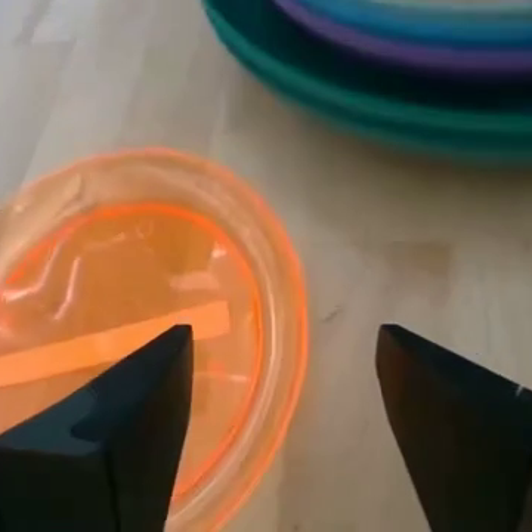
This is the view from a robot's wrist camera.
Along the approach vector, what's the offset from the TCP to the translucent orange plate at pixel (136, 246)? 8.4 centimetres
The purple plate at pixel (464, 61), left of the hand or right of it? right
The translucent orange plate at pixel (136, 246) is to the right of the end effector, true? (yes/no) no
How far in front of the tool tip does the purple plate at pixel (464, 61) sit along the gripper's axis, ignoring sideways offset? 4.8 centimetres
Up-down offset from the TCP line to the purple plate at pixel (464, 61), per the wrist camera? up by 6.5 centimetres
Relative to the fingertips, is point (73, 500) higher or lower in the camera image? lower
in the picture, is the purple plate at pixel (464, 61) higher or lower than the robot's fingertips higher
